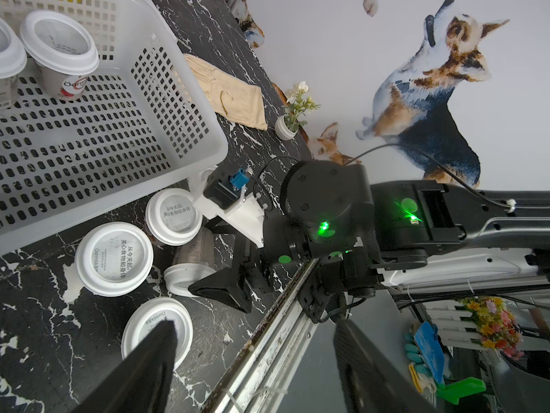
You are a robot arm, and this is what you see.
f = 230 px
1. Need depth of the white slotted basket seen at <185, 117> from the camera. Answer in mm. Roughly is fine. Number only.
355
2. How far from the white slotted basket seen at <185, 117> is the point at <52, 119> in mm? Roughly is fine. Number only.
169
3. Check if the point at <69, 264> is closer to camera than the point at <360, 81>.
yes
